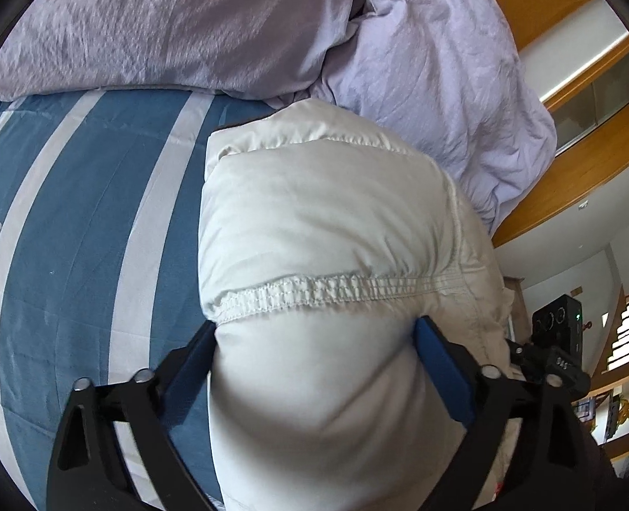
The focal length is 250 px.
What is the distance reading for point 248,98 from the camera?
249 millimetres

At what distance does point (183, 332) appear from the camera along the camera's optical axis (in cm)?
14.1

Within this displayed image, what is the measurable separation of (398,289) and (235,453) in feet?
0.330

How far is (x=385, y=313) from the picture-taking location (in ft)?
0.337

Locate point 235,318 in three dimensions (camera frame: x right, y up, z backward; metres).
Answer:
(-0.032, -0.026, -0.099)

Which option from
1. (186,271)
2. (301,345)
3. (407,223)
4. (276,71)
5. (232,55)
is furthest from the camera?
(276,71)

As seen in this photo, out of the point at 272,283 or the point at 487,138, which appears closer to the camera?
the point at 272,283

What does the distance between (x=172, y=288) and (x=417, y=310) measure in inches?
5.77

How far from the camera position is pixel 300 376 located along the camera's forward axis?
8.6cm

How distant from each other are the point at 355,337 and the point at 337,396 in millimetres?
24

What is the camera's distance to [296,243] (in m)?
0.102

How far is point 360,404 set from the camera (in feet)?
0.285

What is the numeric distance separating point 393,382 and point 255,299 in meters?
0.068

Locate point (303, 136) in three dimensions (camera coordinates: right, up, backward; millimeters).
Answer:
(-6, 67, -132)

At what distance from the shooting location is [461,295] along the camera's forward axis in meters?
0.123

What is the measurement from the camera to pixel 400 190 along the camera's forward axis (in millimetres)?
122

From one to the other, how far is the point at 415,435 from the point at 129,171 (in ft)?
0.833

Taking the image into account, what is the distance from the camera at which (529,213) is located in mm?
1071

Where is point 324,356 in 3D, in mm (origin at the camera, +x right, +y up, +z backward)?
(4, -37, -89)

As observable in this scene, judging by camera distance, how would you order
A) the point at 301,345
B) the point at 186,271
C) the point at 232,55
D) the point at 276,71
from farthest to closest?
the point at 276,71 > the point at 232,55 > the point at 186,271 > the point at 301,345

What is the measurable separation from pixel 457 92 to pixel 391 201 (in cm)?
26.1

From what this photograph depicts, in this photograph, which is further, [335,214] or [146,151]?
[146,151]
